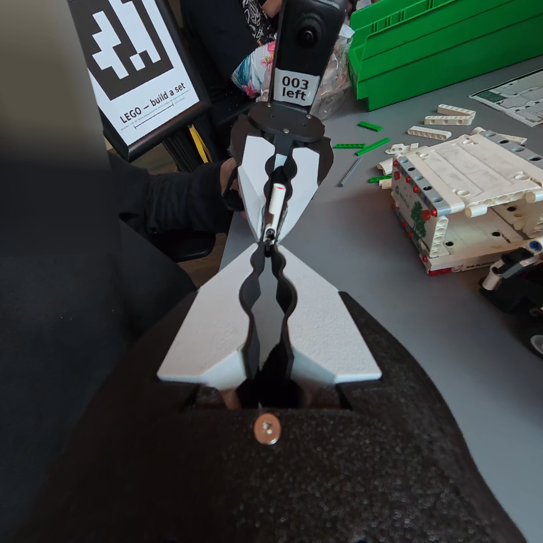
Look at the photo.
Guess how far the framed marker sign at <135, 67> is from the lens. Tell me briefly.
The camera is 41.4 cm from the framed marker sign at <135, 67>.
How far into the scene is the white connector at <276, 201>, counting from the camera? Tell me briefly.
Looks like 14.7 cm.
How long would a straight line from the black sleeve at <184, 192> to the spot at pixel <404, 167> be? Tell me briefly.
Straight line: 30.3 cm.
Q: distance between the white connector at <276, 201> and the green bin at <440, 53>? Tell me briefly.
40.3 cm or so.
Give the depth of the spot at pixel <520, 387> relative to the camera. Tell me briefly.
Close to 13.7 cm.
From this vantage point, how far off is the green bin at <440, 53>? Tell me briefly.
I'd estimate 32.7 cm.
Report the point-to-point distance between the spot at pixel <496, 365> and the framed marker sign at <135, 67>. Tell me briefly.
My estimate is 64.1 cm.
